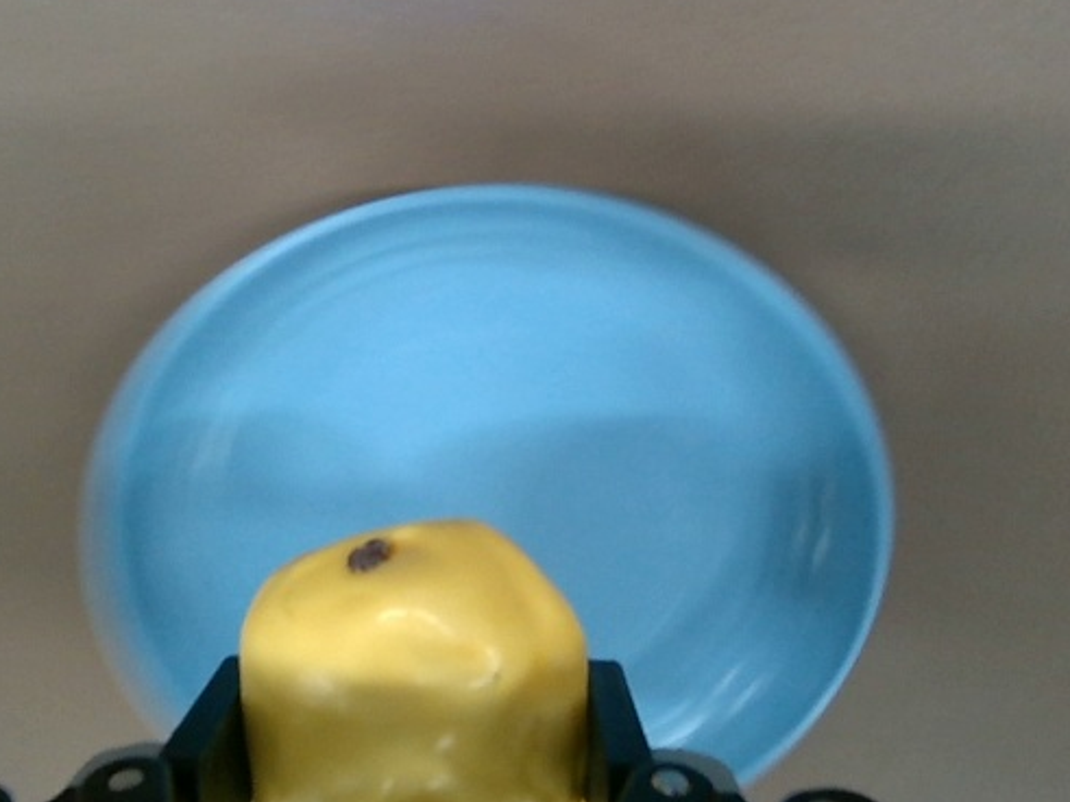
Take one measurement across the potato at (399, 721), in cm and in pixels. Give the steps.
Actual span ≈ 5.5 cm
Opposite edges: (247, 731), (586, 711)
Apparent span = sqrt((586 - 247)^2 + (731 - 711)^2) = 340 px
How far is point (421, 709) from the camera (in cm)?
12.5
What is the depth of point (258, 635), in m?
0.135
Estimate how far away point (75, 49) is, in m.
0.191
